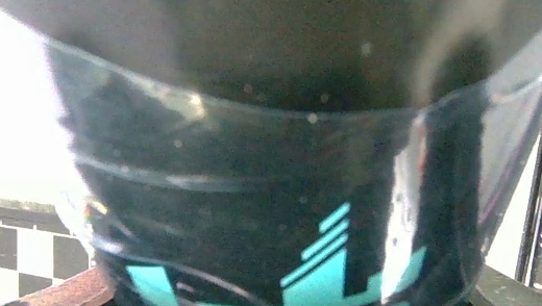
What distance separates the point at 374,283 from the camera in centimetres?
3.9

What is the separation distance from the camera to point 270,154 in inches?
1.41

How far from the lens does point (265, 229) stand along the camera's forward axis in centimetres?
3.8

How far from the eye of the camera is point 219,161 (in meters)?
0.04

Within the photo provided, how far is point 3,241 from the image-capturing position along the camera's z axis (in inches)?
15.19

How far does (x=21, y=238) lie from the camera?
1.240 feet

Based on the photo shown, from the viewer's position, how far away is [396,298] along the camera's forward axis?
40 mm

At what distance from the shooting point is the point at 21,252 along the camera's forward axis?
0.38 meters

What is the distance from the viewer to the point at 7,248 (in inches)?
15.12
